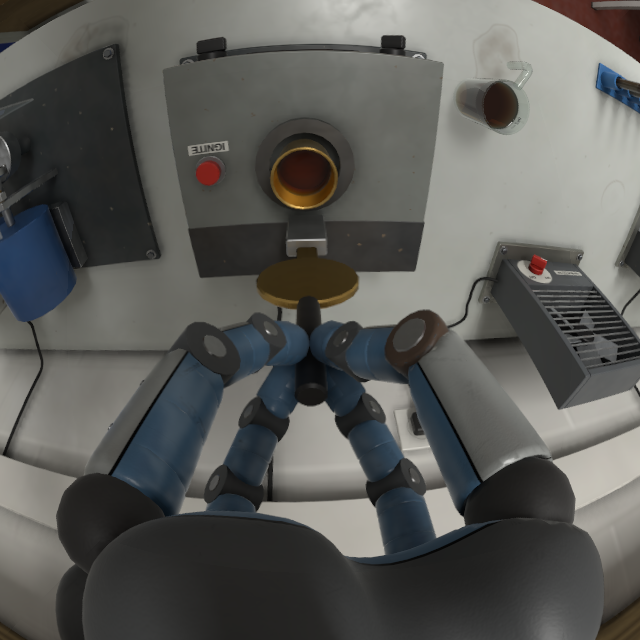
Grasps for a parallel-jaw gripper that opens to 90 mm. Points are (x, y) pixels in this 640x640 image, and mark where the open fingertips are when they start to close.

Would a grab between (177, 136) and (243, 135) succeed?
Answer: No

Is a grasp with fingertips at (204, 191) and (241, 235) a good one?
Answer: No

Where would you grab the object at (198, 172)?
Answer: [[195, 155], [227, 184]]

